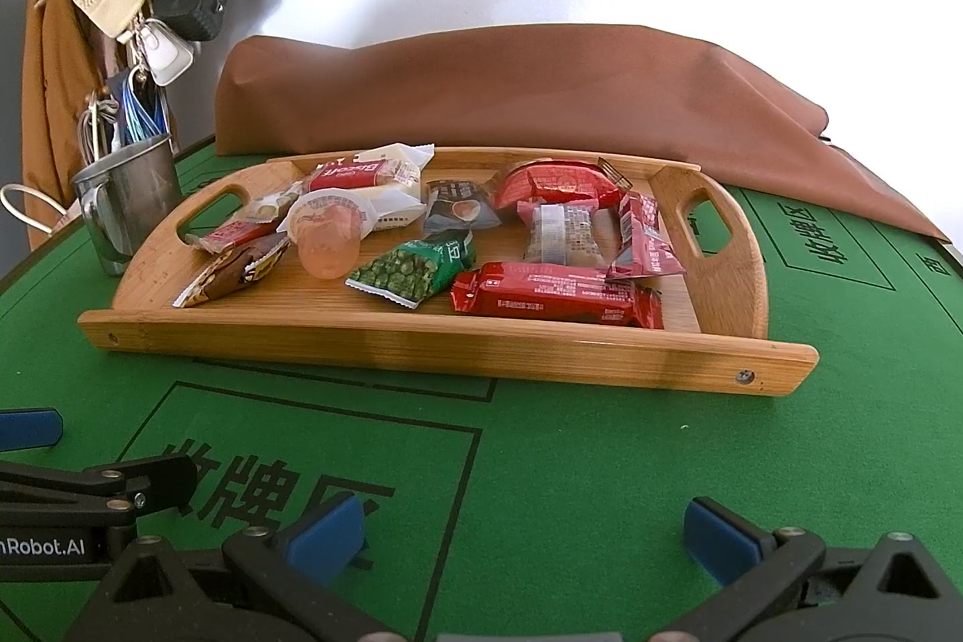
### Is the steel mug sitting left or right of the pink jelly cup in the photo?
Left.

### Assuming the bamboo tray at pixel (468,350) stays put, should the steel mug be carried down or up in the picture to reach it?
Down.

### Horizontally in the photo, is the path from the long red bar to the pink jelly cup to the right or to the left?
Left.

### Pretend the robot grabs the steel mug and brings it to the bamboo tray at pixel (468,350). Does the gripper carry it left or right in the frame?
Right.

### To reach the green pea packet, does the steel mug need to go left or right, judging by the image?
Right.

